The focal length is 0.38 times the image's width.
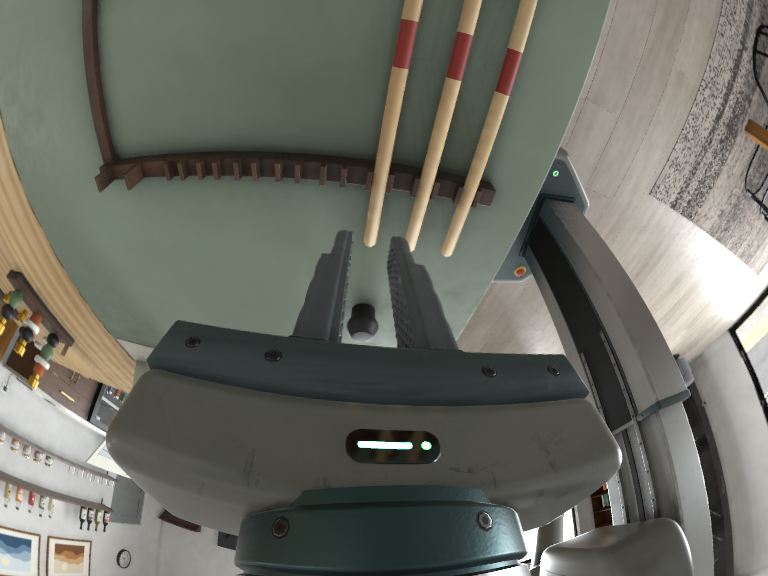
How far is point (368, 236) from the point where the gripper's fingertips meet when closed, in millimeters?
34

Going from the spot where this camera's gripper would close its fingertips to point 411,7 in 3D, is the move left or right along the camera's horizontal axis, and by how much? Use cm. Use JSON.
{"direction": "right", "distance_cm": 2.5}

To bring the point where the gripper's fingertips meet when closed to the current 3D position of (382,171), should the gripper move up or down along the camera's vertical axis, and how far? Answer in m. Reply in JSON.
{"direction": "up", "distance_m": 0.054}

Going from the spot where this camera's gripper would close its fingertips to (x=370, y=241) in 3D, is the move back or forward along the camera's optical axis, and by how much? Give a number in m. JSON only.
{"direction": "forward", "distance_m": 0.034}

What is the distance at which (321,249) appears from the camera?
279 millimetres

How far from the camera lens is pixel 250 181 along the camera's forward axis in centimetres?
22.1

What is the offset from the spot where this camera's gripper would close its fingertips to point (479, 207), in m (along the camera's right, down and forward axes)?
(0.094, -0.043, 0.037)

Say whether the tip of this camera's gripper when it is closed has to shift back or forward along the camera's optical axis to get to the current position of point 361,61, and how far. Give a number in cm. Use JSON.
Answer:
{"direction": "back", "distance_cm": 5.0}

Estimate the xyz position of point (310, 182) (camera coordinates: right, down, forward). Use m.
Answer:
(-0.060, -0.087, 0.226)

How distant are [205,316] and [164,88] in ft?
0.988

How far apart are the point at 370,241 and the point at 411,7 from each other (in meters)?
0.178

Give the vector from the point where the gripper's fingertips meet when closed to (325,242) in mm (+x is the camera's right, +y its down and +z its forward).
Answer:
(-46, -16, 66)

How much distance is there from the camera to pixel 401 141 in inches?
7.93

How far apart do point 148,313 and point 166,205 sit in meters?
0.238

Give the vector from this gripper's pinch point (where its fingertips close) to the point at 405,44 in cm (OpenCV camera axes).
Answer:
(2.2, -11.4, -7.7)

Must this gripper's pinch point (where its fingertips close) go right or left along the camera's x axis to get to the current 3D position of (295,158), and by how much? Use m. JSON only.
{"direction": "left", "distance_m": 0.056}

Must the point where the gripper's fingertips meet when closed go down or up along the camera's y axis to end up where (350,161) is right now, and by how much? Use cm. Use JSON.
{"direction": "up", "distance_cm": 6.7}

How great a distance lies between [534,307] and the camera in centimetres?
158.9

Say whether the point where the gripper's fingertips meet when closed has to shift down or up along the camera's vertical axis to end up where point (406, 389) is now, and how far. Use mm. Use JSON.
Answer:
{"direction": "down", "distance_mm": 52}

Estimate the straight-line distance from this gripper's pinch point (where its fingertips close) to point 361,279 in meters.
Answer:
0.106
